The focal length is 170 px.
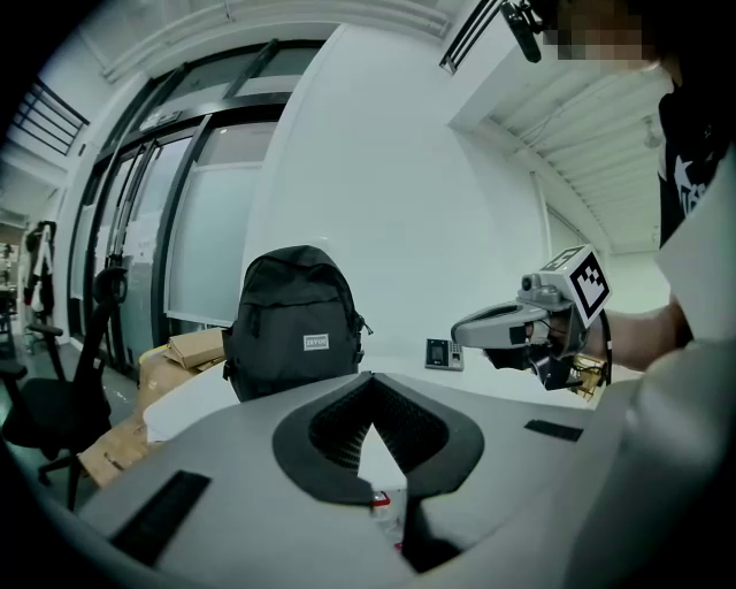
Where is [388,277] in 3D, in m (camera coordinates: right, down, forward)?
(0.098, -0.081, 0.897)

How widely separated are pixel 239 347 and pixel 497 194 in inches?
67.42

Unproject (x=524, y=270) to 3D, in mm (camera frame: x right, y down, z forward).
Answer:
(1269, -184, 1130)

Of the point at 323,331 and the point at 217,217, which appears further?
the point at 217,217

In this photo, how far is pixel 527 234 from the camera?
3.761 feet

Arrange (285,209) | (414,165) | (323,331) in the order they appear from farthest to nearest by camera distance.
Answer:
1. (414,165)
2. (285,209)
3. (323,331)

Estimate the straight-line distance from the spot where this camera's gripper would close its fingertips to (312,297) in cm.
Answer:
30.8

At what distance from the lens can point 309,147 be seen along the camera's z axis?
2.621ft

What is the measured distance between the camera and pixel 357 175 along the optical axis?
2.803 feet

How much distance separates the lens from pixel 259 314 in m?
0.323

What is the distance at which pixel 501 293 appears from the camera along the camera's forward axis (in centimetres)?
106.5

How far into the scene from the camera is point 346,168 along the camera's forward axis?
0.842 metres

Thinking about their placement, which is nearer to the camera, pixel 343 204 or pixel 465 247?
pixel 343 204

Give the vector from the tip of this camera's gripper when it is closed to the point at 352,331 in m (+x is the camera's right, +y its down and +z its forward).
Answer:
(-0.046, 0.033, 0.271)

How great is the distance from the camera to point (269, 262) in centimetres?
35.3

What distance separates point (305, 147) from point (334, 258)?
696 mm

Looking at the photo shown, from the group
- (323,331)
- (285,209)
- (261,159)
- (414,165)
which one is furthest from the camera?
(261,159)

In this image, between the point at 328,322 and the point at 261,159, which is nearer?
the point at 328,322

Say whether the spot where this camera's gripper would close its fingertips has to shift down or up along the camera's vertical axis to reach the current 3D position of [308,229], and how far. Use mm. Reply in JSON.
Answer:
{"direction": "up", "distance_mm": 375}

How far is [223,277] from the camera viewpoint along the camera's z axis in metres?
1.012

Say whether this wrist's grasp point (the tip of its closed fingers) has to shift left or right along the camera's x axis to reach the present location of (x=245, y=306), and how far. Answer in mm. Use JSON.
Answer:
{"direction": "left", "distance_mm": 260}

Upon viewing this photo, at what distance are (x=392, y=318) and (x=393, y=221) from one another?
0.523m

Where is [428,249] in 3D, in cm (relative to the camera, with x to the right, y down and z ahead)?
(33.5, -25.2, 94.0)

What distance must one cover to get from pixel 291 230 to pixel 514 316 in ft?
2.982

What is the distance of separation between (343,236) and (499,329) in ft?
2.652

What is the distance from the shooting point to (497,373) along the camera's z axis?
0.567 m

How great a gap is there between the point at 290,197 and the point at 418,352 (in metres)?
1.091
